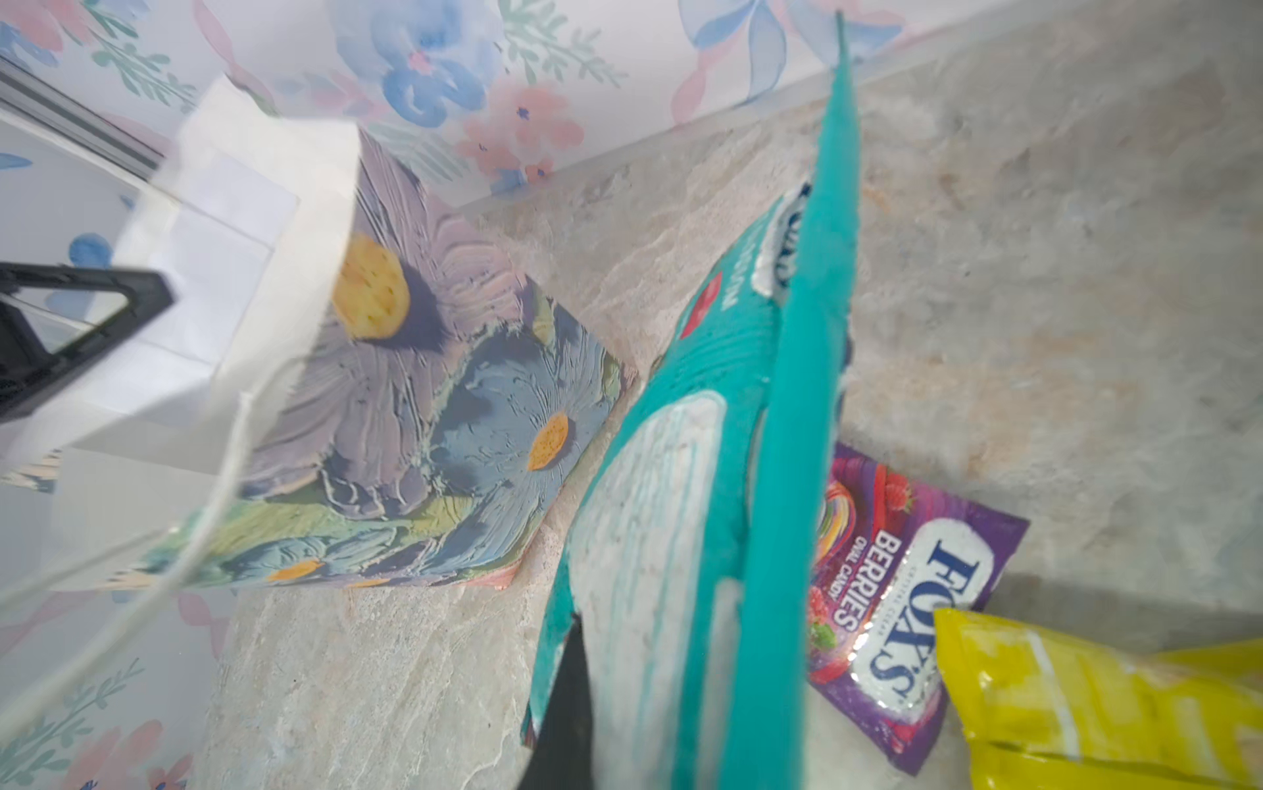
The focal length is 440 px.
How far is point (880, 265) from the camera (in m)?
0.309
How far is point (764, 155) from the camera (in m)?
0.375
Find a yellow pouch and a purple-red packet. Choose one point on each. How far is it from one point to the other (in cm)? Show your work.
Yellow pouch: at (1076, 714), depth ≈ 18.5 cm
Purple-red packet: at (914, 550), depth ≈ 23.3 cm
Offset across the image ≈ 5.8 cm
Depth offset = 23.3 − 18.5 = 4.8 cm
Distance = √(offset across the image² + depth offset²) = √(5.8² + 4.8²) = 7.5 cm
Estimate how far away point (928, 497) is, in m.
0.240
